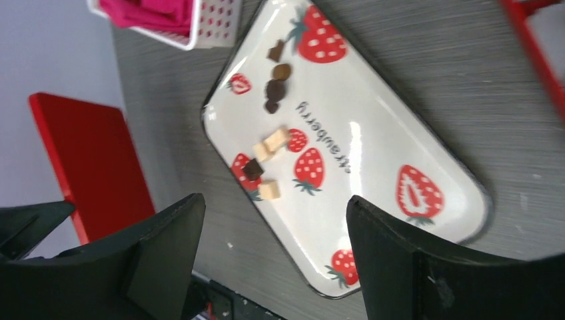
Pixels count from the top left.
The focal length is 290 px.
Which of the point at (102,73) and the point at (564,221) is at the greater distance from the camera? -> The point at (102,73) is further.
From the point at (238,161), how far is the point at (347,241) in millimeters? -> Estimated: 204 millimetres.
What's the range from the camera to the point at (302,204) in millimeters? -> Close to 404 millimetres.
